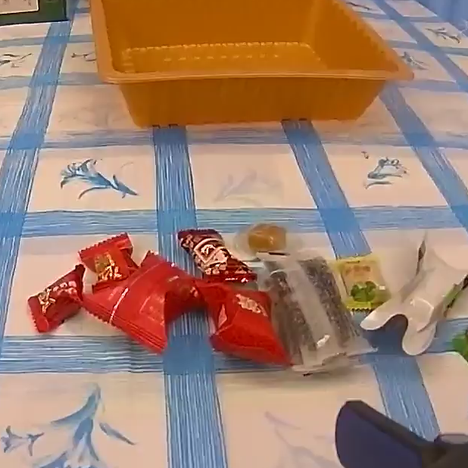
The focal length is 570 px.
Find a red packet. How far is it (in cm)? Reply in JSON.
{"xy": [55, 304], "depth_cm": 31.6}
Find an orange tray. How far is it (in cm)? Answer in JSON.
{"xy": [190, 54], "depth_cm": 57.4}
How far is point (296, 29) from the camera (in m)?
0.584
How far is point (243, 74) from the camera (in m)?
0.418
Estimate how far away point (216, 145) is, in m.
0.456
